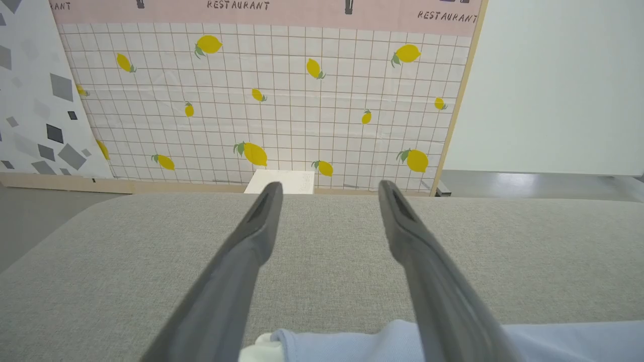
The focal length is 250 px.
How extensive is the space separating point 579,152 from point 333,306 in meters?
1.47

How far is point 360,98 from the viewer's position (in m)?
0.80

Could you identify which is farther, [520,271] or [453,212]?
[453,212]

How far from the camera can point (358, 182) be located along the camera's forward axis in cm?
94.5

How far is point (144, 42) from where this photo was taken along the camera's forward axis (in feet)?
2.35

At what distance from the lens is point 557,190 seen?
1.17 metres

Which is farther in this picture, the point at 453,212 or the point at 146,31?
the point at 146,31

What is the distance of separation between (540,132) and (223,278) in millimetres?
1388

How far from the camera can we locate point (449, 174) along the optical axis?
1.13 m

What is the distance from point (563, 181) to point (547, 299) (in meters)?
1.33

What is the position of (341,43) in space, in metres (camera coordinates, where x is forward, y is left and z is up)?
(0.721, -0.062, 0.380)

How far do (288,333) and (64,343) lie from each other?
0.19 m

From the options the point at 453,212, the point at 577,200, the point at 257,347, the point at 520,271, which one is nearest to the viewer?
the point at 257,347

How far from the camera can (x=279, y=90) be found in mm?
784

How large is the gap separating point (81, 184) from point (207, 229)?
3.498 feet

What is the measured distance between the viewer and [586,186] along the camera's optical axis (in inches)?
45.61

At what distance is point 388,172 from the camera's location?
0.92 metres

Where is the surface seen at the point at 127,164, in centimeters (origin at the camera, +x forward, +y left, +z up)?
(92.4, 74.0, 2.7)

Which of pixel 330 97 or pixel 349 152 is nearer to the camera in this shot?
pixel 330 97

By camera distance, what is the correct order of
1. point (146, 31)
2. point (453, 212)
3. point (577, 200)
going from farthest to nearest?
point (146, 31), point (577, 200), point (453, 212)

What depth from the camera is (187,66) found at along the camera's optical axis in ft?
2.46

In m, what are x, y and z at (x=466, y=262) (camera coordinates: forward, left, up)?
(0.274, -0.166, -0.104)

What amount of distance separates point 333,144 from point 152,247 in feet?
2.18
